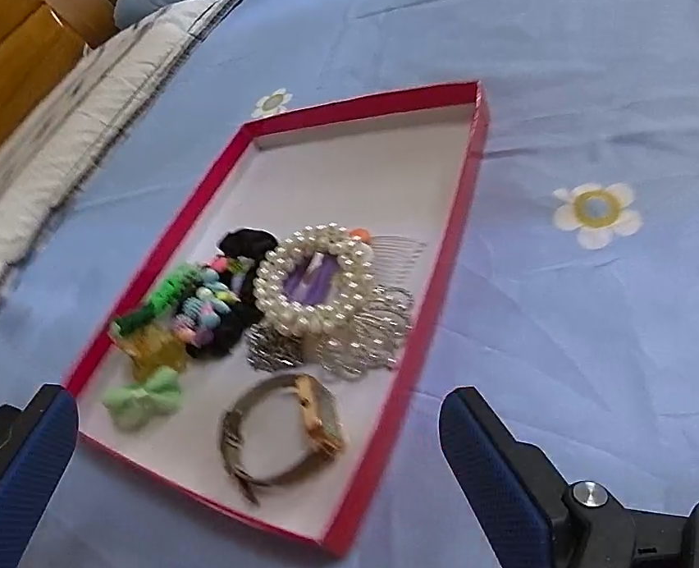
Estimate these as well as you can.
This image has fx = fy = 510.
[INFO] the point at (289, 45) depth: 54.5cm
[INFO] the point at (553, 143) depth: 27.9cm
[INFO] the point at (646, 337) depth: 18.7cm
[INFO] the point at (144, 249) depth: 40.5cm
